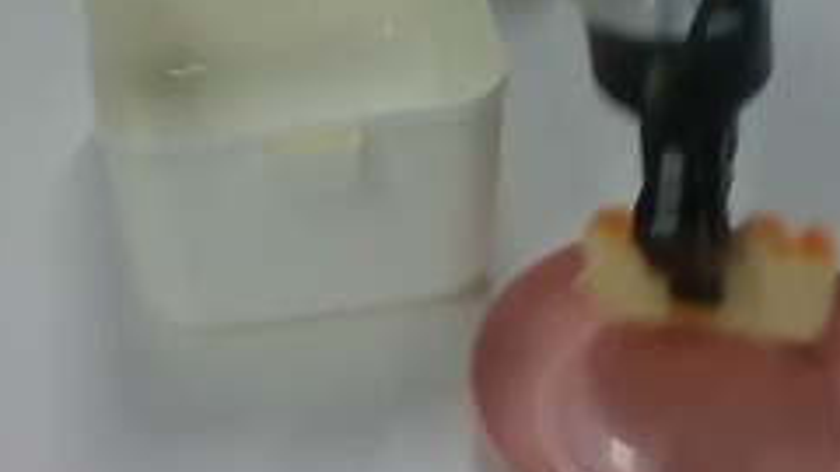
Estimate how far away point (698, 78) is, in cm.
82.5
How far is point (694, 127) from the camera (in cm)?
84.1
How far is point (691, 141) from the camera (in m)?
0.850
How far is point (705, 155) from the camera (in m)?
0.875
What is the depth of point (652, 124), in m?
0.845
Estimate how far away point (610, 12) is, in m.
0.808
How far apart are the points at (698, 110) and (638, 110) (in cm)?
2.3
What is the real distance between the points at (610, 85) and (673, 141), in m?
0.033
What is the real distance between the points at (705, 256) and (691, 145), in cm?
6.7
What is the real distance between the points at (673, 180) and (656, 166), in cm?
0.9
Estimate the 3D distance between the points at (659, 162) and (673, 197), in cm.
1.6
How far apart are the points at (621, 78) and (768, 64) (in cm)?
6.1
